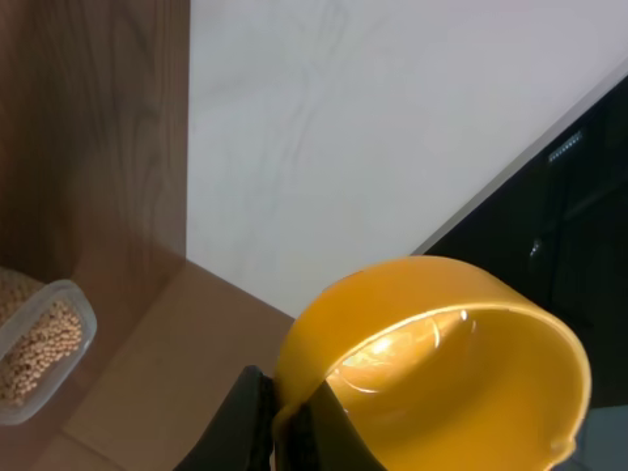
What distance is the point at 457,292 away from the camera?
89 millimetres

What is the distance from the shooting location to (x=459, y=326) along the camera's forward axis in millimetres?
124

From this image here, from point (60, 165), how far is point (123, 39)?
12.3cm

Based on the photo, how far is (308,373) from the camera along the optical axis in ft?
0.26

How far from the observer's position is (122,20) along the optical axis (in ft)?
1.10

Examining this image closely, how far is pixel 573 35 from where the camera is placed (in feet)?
1.04

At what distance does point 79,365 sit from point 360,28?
0.64 m

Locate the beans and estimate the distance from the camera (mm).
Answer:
[45,349], 375 mm

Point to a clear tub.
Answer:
(81, 329)

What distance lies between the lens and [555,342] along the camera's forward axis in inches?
4.07

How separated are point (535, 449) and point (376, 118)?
14.60 inches

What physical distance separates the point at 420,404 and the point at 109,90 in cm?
37.1

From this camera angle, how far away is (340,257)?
68.5 centimetres

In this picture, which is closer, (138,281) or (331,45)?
(331,45)

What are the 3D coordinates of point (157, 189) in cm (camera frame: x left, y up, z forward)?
(22.6, 6.7, 59.8)

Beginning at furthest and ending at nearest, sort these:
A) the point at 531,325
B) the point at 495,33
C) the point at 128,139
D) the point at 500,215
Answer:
the point at 500,215 > the point at 128,139 > the point at 495,33 > the point at 531,325

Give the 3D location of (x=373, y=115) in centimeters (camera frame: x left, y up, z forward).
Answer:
(-6.0, 12.3, 44.2)

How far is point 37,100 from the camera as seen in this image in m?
0.29

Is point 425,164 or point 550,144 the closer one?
point 550,144
